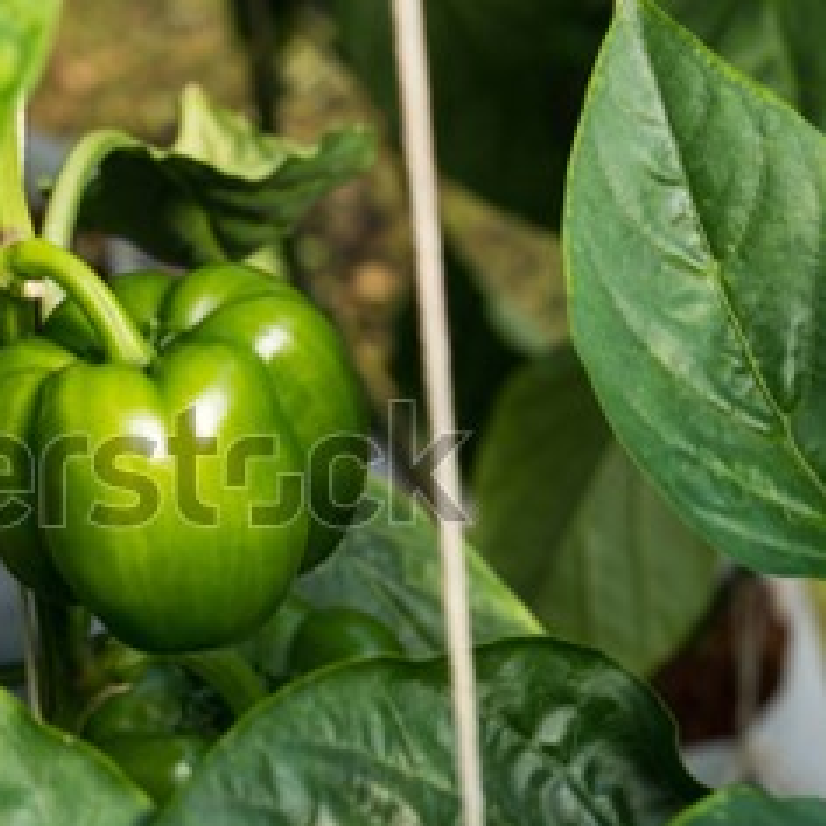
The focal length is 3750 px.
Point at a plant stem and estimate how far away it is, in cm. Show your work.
Location: (8, 225)
Edge pixels: (12, 113), (12, 341)
Apparent span = 341 - 113 = 228 px
Real span ≈ 4.7 cm
Distance = focal length · real span / apparent span = 3750 · 4.7 / 228 = 77.3 cm
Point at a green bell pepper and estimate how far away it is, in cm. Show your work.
Location: (162, 453)
Edge pixels: (12, 568), (330, 327)
Apparent span = √((330 - 12)² + (568 - 327)²) = 399 px
Real span ≈ 8.2 cm
Distance = focal length · real span / apparent span = 3750 · 8.2 / 399 = 77.1 cm
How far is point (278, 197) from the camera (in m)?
0.900
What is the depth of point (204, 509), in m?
0.764
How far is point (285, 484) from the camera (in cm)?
77.5
